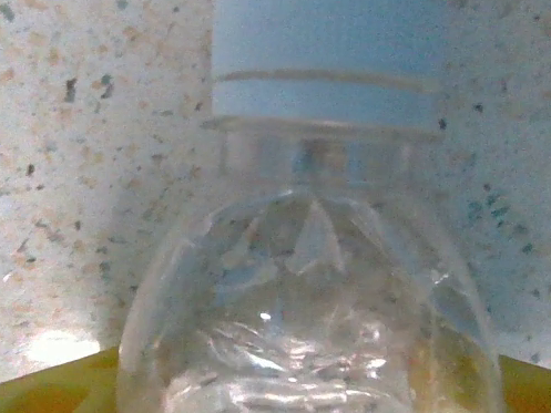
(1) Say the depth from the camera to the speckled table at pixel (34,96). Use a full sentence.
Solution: The camera is separated from the speckled table at pixel (34,96) by 7.9 centimetres.
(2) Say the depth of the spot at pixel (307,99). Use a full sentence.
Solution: The camera is separated from the spot at pixel (307,99) by 7.2 centimetres.
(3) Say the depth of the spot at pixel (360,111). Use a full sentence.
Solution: The camera is separated from the spot at pixel (360,111) by 7.3 centimetres.
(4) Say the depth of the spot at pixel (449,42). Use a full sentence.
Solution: The camera is separated from the spot at pixel (449,42) by 7.7 centimetres.
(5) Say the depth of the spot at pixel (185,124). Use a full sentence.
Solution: The camera is separated from the spot at pixel (185,124) by 8.1 centimetres.
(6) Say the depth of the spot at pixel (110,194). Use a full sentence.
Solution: The camera is separated from the spot at pixel (110,194) by 8.5 centimetres.
